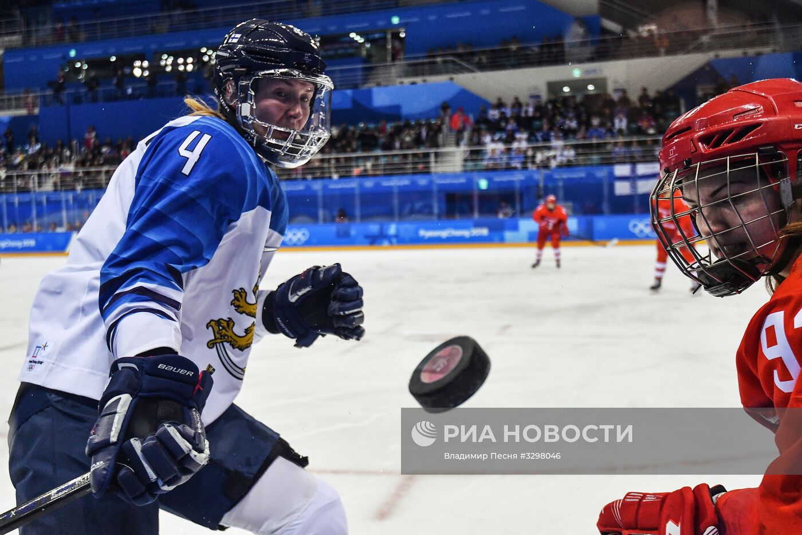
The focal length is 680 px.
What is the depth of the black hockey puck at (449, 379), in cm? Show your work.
Edge pixels: (418, 402), (482, 348)
Actual span ≈ 18.6 cm
Span in the image = √((482 - 418)² + (402 - 348)²) = 84 px
Distance = focal length × actual span / span in the image = 680 × 18.6 / 84 = 150.6 cm
